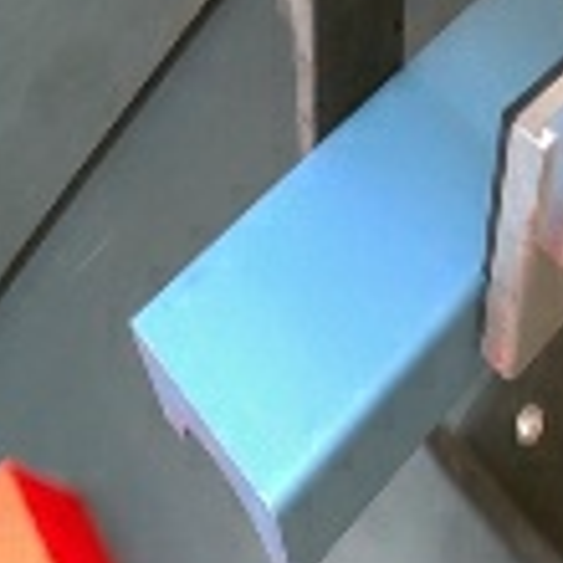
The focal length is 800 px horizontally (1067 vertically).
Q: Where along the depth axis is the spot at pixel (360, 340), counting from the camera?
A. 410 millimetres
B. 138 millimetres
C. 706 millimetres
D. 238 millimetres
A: B
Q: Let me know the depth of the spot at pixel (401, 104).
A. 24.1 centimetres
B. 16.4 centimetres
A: B
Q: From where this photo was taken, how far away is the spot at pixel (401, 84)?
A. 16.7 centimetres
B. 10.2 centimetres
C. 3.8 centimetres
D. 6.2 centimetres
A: A
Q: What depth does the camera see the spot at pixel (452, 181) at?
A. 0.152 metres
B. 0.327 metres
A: A
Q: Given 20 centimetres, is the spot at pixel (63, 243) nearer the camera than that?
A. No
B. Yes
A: A
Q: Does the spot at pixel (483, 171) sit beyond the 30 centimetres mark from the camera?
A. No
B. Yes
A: A
